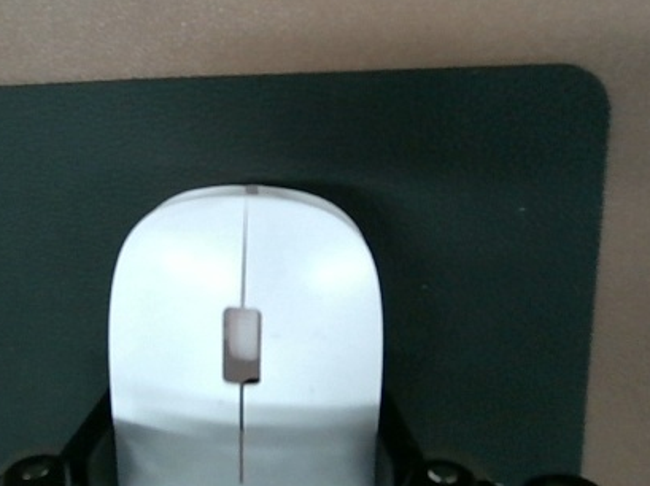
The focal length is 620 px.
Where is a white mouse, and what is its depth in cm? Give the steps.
Position in the image: (245, 281)
Edges: (112, 381), (380, 381)
Apparent span = 380 - 112 = 268 px
Actual span: about 6.2 cm
Depth = focal length * actual span / apparent span = 620 * 6.2 / 268 = 14.3 cm
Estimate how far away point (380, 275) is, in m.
0.155
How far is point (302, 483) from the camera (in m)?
0.146
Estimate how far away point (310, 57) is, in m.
0.146
